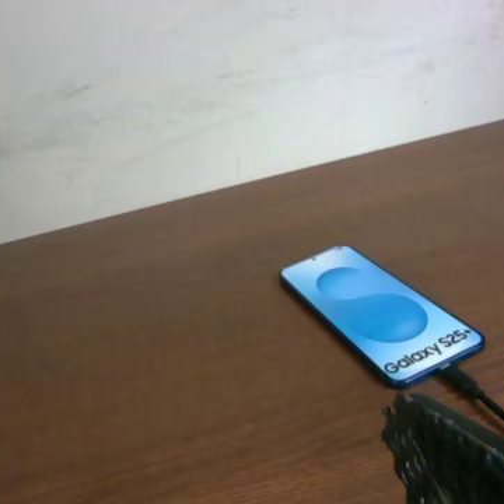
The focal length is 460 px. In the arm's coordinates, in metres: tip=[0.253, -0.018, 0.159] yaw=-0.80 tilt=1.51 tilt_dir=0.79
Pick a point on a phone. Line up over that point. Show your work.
Phone: pixel (402, 331)
Going straight down, the gripper lands: below the image
Error right in the image: about 0.119 m
Error up in the image: about 0.188 m
Image right, in the arm's axes = (cos(yaw), sin(yaw)) = (cos(-0.80), sin(-0.80)) = (0.697, -0.717)
Image up, in the arm's axes = (-sin(yaw), cos(yaw)) = (0.717, 0.697)
Move = error right * image right + error up * image up = 0.119 * (0.697, -0.717) + 0.188 * (0.717, 0.697) = (0.218, 0.046) m
Goal = tip + move = (0.253, -0.018) + (0.218, 0.046) = (0.471, 0.028) m
Length of the move = sqrt(0.218^2 + 0.046^2) = 0.223 m
Lined up before moving (within 0.02 m)? 0.223 >= 0.02, so no
